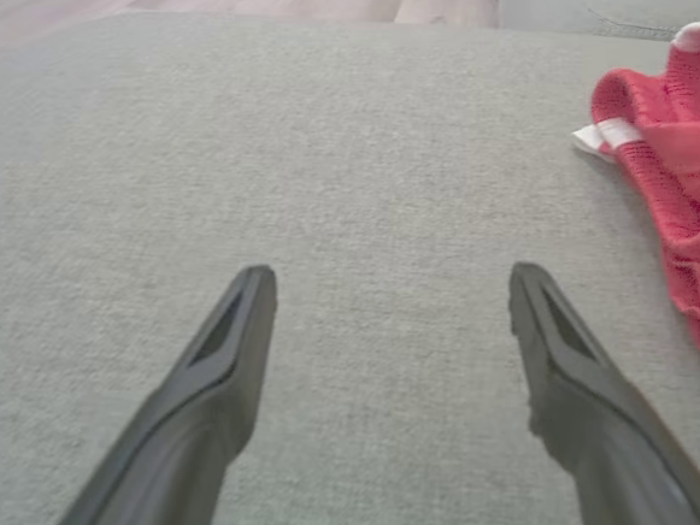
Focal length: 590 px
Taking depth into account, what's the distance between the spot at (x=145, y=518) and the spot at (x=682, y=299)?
6.9 inches.

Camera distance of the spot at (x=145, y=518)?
2.5 inches.

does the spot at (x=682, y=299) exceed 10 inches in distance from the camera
No.

